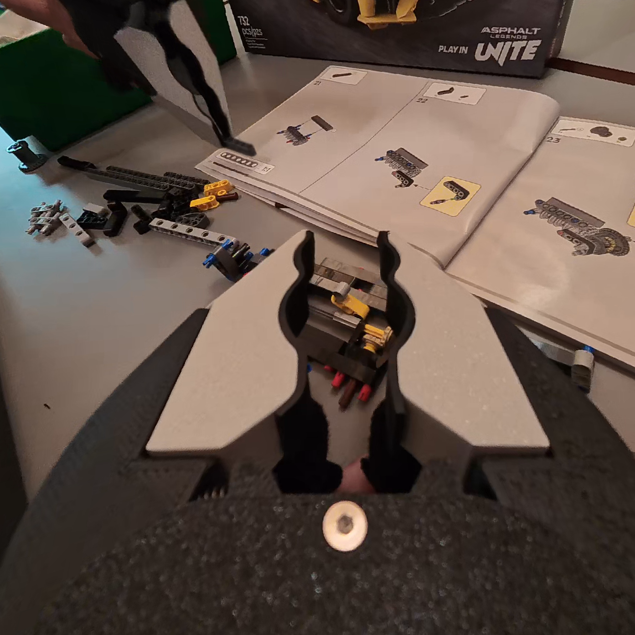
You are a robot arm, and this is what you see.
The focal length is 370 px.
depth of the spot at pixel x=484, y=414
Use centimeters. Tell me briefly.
The z-distance from the camera to the spot at pixel x=484, y=414 is 6.8 centimeters.
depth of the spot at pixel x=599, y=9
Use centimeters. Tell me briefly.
The z-distance from the camera to the spot at pixel x=599, y=9 is 33.6 centimeters.
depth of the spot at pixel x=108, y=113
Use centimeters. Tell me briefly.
The z-distance from the camera to the spot at pixel x=108, y=113 is 43.3 centimeters.
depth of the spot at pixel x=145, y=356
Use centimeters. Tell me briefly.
The z-distance from the camera to the spot at pixel x=145, y=356 is 24.2 centimeters.
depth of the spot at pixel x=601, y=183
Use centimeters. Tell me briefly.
The z-distance from the camera to the spot at pixel x=601, y=183 is 21.5 centimeters.
